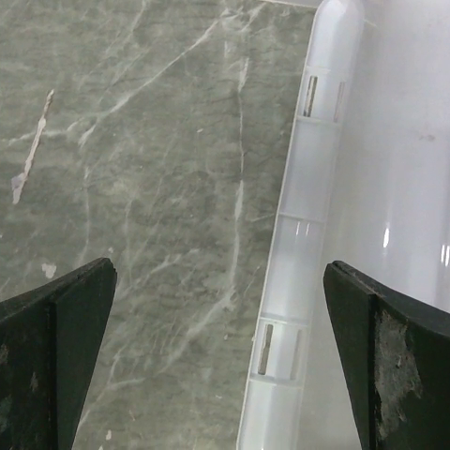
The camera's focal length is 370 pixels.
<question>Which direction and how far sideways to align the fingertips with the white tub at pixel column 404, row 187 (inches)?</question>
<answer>5.5 inches to the right.</answer>
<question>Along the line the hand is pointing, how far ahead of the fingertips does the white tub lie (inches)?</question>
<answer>Roughly 5.0 inches.</answer>
